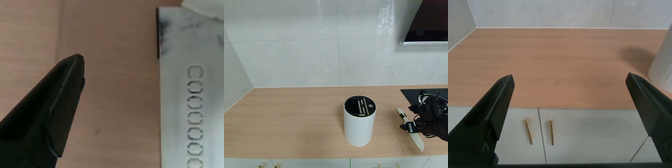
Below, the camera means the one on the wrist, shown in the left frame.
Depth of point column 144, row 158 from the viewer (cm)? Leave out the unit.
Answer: 17.7
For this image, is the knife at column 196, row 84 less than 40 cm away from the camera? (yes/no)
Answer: Yes
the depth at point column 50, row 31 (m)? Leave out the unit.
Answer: 0.191
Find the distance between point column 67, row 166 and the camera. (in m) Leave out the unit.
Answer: 0.185
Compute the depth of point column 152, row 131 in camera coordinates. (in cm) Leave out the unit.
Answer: 17.7
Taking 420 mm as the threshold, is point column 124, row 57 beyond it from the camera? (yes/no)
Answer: No
